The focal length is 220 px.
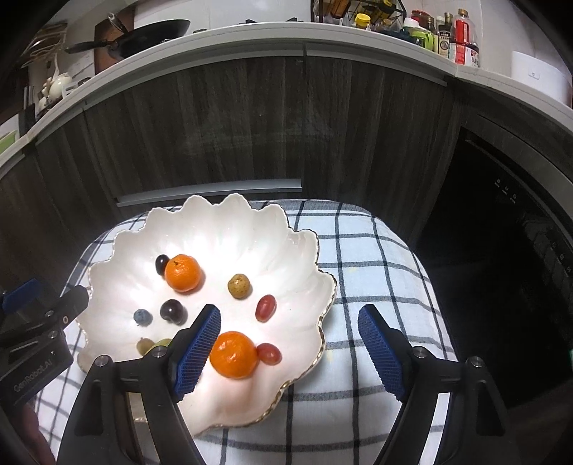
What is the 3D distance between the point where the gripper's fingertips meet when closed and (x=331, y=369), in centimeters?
11.2

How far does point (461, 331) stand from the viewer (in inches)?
17.08

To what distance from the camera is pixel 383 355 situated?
3.19 inches

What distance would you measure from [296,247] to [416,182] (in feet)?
1.67

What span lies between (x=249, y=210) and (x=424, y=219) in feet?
1.89

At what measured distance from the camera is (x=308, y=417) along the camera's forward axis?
0.517 feet

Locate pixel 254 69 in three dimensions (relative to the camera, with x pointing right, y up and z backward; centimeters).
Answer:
(-7.1, 36.2, -34.1)

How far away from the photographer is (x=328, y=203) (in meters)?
0.37

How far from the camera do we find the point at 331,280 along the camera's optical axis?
0.19m

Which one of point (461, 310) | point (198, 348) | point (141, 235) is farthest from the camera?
point (461, 310)

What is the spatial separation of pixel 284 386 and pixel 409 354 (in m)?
0.10

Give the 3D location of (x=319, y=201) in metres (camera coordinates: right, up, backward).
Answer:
(0.052, 0.079, -0.378)

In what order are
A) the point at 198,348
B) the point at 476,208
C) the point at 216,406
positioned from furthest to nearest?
1. the point at 476,208
2. the point at 216,406
3. the point at 198,348

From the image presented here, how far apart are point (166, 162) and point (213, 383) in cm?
52.2

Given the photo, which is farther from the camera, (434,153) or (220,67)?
(434,153)

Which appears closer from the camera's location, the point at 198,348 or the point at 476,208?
the point at 198,348

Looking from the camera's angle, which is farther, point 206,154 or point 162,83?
point 206,154

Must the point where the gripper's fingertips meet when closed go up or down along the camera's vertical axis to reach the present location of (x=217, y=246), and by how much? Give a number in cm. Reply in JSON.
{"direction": "up", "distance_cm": 3.7}

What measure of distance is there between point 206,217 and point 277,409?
250mm

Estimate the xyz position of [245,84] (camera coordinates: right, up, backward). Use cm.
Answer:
(-9.1, 33.9, -36.6)

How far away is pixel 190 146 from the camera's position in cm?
45.7

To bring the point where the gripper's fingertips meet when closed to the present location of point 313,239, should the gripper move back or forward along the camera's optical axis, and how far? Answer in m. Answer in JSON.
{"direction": "forward", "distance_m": 0.097}

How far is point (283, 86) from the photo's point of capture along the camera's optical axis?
1.226ft

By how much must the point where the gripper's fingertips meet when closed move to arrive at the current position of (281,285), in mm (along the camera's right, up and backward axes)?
(-10, -8, -119)

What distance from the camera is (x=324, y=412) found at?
0.16 m

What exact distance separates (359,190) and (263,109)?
0.33 metres

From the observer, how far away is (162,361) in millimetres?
65
